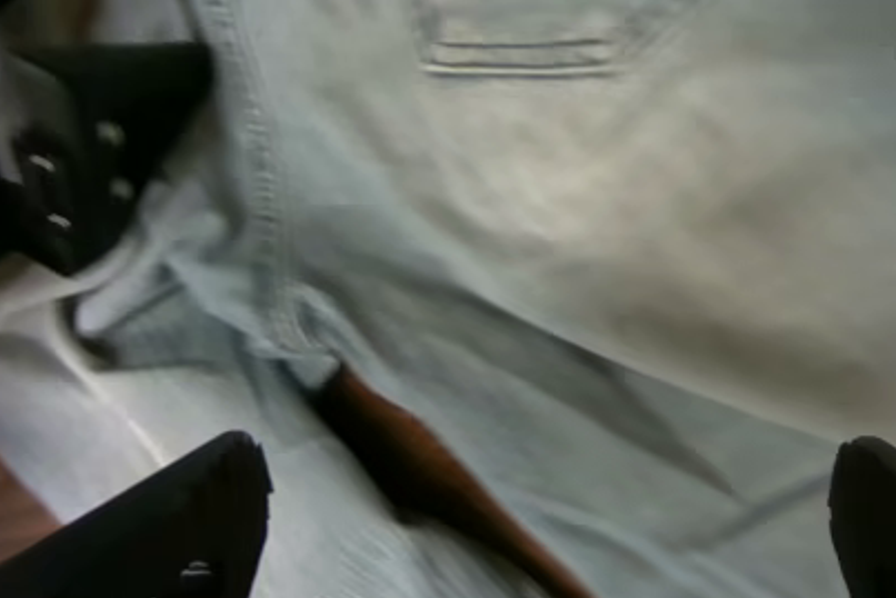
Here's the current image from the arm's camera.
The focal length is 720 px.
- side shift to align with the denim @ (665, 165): Right: 4 cm
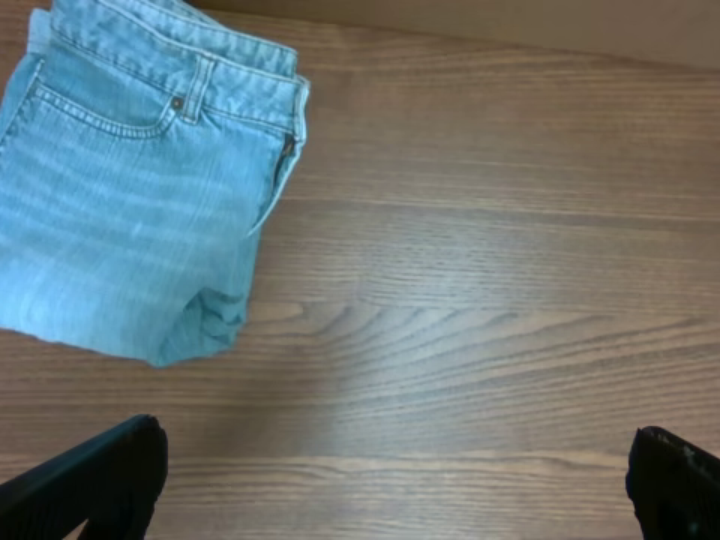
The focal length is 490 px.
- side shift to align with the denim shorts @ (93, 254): Left: 22 cm
